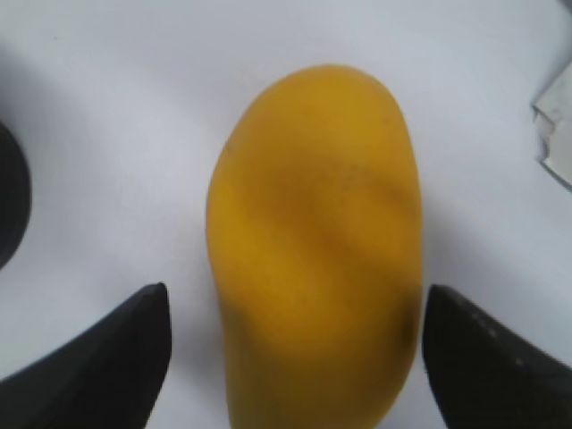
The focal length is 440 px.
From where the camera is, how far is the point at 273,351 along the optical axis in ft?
0.370

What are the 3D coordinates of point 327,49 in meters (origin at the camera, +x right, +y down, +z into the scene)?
(0.016, -0.056, 0.166)

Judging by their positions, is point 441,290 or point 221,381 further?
point 221,381

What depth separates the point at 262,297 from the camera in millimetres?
114

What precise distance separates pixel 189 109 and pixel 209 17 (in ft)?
0.116

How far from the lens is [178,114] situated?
16.5 centimetres

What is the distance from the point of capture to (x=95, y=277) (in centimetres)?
16.2

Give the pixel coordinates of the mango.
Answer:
[313, 224]

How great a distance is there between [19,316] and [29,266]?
0.018 meters

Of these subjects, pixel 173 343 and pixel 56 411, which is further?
pixel 173 343

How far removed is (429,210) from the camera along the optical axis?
0.535 feet

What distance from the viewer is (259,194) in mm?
118

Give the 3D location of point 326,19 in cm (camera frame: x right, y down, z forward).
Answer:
(1.5, -6.7, 16.6)

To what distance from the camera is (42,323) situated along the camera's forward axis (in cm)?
16.2

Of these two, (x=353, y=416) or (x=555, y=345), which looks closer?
(x=353, y=416)

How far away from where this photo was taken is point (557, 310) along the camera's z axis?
0.162m

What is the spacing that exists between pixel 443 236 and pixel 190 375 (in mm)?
106

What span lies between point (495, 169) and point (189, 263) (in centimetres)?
11.9
